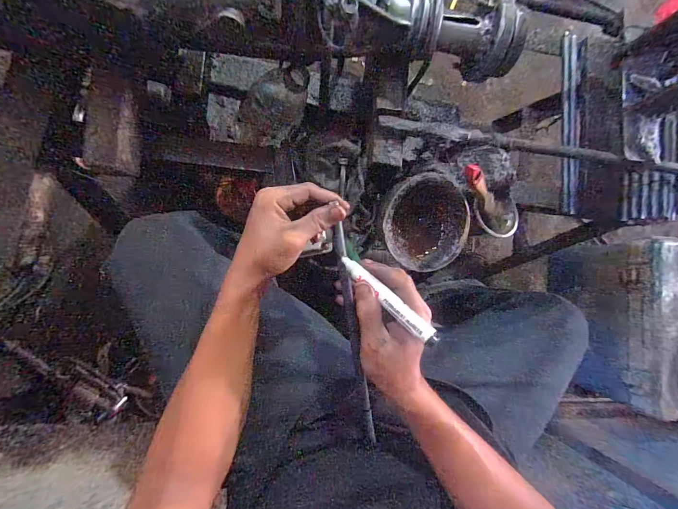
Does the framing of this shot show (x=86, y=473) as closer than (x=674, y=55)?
No

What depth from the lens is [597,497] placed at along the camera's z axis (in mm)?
675

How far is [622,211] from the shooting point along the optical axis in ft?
1.717

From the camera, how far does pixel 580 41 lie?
54.2cm

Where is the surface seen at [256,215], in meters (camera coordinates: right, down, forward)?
(-0.080, -0.038, 0.319)

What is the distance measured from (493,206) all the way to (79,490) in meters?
0.984

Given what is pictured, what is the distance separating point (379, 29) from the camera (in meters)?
0.353

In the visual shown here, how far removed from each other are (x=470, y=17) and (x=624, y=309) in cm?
97.2

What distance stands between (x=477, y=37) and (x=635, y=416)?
115.6cm

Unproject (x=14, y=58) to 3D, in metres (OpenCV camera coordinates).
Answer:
(-0.385, -0.232, 0.397)

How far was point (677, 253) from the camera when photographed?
33.55 inches

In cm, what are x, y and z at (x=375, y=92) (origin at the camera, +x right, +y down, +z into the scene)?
(4.5, -19.7, 39.0)

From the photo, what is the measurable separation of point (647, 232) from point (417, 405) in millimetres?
995

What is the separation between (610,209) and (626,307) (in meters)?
0.566

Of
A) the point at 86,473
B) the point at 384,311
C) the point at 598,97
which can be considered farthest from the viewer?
the point at 86,473

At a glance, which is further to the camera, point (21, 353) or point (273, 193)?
point (21, 353)

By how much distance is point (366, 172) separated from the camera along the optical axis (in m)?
0.425

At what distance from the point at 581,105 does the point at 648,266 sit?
0.639 metres

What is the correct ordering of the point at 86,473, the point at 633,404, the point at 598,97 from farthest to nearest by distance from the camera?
the point at 633,404
the point at 86,473
the point at 598,97

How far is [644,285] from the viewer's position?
0.871 meters

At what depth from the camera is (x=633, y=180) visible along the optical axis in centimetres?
50.1

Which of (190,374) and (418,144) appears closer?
(190,374)

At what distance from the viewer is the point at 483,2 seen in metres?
0.362
